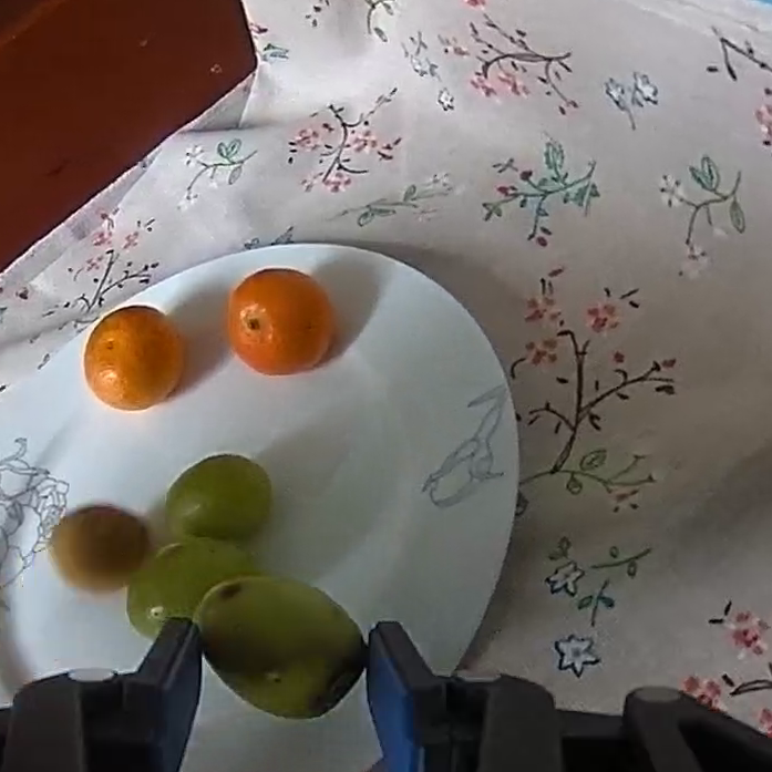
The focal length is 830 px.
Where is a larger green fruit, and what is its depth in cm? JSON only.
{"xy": [175, 578], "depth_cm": 20.3}
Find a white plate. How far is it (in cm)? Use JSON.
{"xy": [390, 448], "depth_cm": 22.2}
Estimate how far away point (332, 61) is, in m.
0.323
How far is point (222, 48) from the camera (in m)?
0.341
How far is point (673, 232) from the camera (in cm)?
21.2
